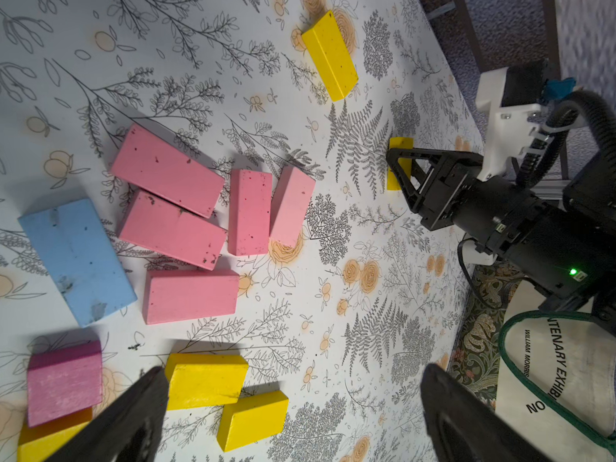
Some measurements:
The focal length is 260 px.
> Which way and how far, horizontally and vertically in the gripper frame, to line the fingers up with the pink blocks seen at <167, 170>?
left: 7.3 cm, up: 4.8 cm
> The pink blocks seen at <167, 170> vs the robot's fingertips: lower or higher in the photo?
higher
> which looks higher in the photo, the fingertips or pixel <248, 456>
the fingertips
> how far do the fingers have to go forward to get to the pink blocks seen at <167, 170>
around 9.1 cm
